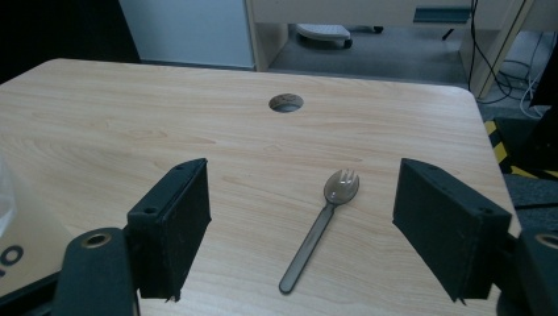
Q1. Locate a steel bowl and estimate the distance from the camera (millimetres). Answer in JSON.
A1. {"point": null, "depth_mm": null}

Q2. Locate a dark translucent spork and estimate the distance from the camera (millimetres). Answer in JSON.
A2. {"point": [321, 228], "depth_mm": 254}

